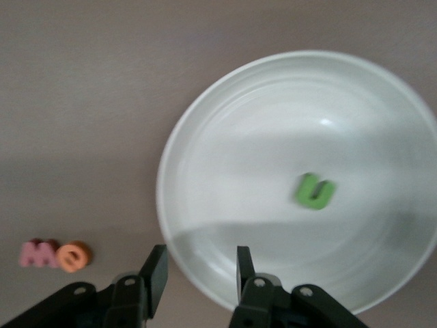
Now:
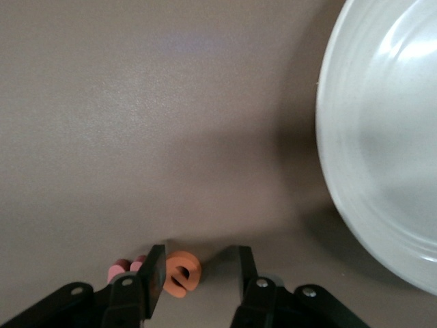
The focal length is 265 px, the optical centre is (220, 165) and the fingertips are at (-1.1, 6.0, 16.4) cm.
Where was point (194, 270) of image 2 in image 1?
[84, 255]
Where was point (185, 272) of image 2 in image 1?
[75, 256]
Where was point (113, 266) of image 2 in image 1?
[28, 242]
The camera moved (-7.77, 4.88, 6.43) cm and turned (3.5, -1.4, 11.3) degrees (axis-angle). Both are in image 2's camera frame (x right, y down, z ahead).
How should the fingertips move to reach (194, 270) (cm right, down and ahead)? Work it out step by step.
In image 1: (84, 255)
Lens distortion: small
Corrected for the turn = (84, 255) rotated by (-3.5, 1.4, -11.3) degrees = (111, 297)
Disparity in x = 111 − 194 = -83 px
Pixels from centre = 111 − 220 = -109 px
Depth = (focal length × move right − pixels from centre × move ahead) / disparity = (265 × (-7.77) − (-109) × 6.43) / (-83) = (-2059.05 − (-700.87)) / (-83) = -1358.18 / (-83) = 16.4 cm
Right of the camera = (x − centre x) × depth / focal length = (194 − 220) × 16.4 / 265 = -1.6 cm
Down from the camera = (y − centre y) × depth / focal length = (270 − 165) × 16.4 / 265 = 6.5 cm
Offset = (right, down, depth) − fingertips = (-1.6, 6.5, 16.4) − (-1.1, 6.0, 16.4) = (-0.5, 0.5, 0.0) cm
Between the fingers? yes
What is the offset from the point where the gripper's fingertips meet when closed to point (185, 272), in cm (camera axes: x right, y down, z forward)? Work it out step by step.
In image 1: (75, 256)
Lens distortion: small
Corrected for the turn = (75, 256) rotated by (-3.5, 1.4, -11.3) degrees = (102, 300)
Disparity in x = 102 − 185 = -83 px
Pixels from centre = 102 − 220 = -118 px
Depth = (focal length × move right − pixels from centre × move ahead) / disparity = (265 × (-7.77) − (-118) × 6.43) / (-83) = (-2059.05 − (-758.74)) / (-83) = -1300.31 / (-83) = 15.7 cm
Right of the camera = (x − centre x) × depth / focal length = (185 − 220) × 15.7 / 265 = -2.1 cm
Down from the camera = (y − centre y) × depth / focal length = (272 − 165) × 15.7 / 265 = 6.3 cm
Offset = (right, down, depth) − fingertips = (-2.1, 6.3, 15.7) − (-1.1, 6.0, 16.4) = (-1.0, 0.3, -0.7) cm
Between the fingers? yes
